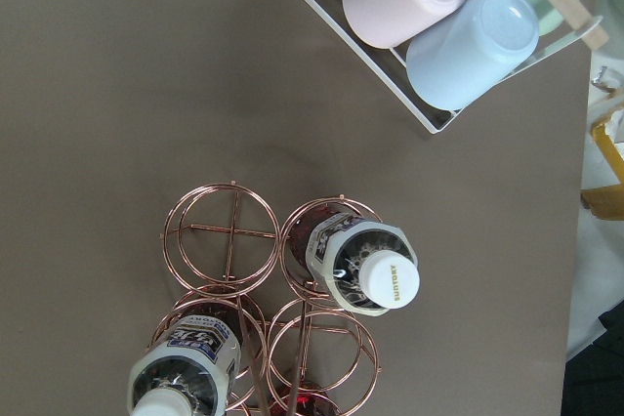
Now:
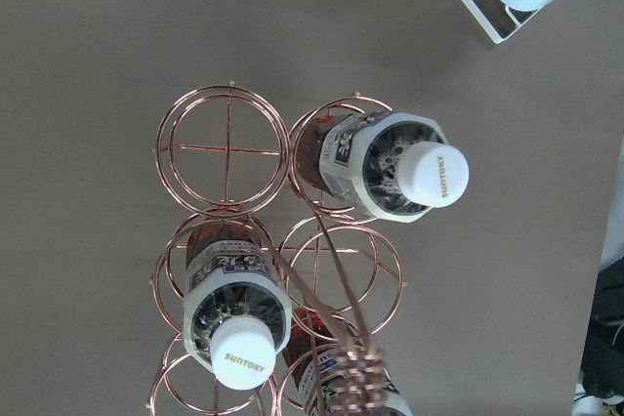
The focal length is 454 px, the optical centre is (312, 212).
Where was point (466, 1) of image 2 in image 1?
[397, 92]
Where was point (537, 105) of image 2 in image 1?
[482, 197]
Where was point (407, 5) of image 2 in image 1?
[334, 99]
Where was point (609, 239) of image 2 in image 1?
[577, 325]
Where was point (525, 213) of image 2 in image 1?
[479, 313]
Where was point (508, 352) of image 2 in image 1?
out of view
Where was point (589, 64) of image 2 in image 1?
[535, 150]
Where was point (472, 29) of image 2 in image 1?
[406, 121]
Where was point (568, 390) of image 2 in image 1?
out of view
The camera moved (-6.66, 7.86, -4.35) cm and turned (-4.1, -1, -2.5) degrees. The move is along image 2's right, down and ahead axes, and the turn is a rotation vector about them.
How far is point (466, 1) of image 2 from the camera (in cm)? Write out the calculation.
Match in image 1: (397, 92)
Lens distortion: small
With the camera's turn undone = (397, 92) rotated by (4.1, 1, 2.5) degrees = (413, 60)
Disparity in y = 60 - 1 = 59 px
Pixels from centre = 60 - 212 = -152 px
Depth = (focal length * move down - pixels from centre * move ahead) / disparity = (454 * 7.86 - (-152) * (-4.35)) / 59 = (3568.44 - 661.2) / 59 = 2907.24 / 59 = 49.3 cm
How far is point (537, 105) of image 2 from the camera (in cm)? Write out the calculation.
Match in image 1: (482, 197)
Lens distortion: small
With the camera's turn undone = (482, 197) rotated by (4.1, 1, 2.5) degrees = (493, 172)
Disparity in y = 172 - 105 = 67 px
Pixels from centre = 172 - 212 = -40 px
Depth = (focal length * move down - pixels from centre * move ahead) / disparity = (454 * 7.86 - (-40) * (-4.35)) / 67 = (3568.44 - 174) / 67 = 3394.44 / 67 = 50.7 cm
